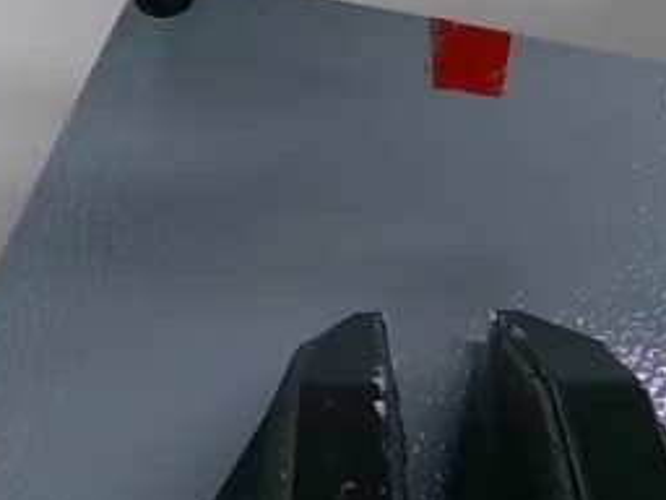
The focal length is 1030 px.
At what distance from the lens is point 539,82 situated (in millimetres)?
117

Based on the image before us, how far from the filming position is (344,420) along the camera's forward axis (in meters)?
0.076

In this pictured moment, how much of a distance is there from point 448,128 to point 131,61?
1.47 inches

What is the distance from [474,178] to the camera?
0.111m

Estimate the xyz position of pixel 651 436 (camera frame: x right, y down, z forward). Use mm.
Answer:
(24, 14, 75)

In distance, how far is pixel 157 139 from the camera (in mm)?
113

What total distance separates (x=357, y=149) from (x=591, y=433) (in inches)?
1.89

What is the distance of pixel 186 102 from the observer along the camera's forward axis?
0.115 m

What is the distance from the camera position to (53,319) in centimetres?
10.3

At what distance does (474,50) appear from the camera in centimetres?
11.9

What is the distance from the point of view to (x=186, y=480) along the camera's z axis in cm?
9.5

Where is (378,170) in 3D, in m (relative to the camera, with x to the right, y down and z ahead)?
(0.005, -0.009, 0.111)

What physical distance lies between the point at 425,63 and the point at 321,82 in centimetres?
1.2

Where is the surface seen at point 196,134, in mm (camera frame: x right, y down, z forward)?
(-15, -13, 113)

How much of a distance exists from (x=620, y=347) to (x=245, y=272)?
39 mm

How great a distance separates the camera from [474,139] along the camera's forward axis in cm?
11.4

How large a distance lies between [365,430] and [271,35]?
0.060 m
